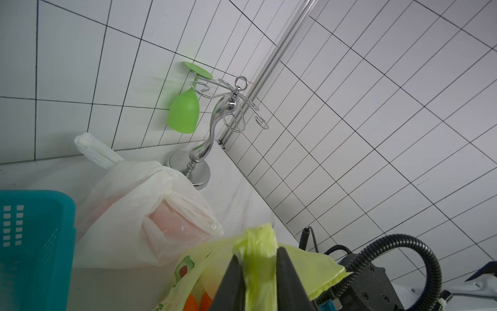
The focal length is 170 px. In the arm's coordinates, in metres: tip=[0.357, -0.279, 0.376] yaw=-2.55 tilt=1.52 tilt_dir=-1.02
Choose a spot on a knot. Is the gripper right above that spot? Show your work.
Knot: at (260, 248)
Going straight down, the gripper lands at: (257, 254)
Offset right in the image: about -0.006 m
Offset up in the image: about -0.006 m (as if seen from straight overhead; perspective puts the point's pixel above the landing spot)
Image right, in the arm's axes = (cos(yaw), sin(yaw)) = (cos(-2.55), sin(-2.55)) = (-0.830, -0.558)
Image up, in the arm's axes = (-sin(yaw), cos(yaw)) = (0.558, -0.830)
Move = offset right * image right + offset up * image up = -0.006 * (-0.830, -0.558) + (-0.006) * (0.558, -0.830) = (0.002, 0.008) m
Goal = tip + move = (0.357, -0.279) + (0.002, 0.008) = (0.359, -0.271) m
Distance to move = sqrt(0.002^2 + 0.008^2) = 0.008 m
Lined up (within 0.02 m)? 0.008 < 0.02, so yes
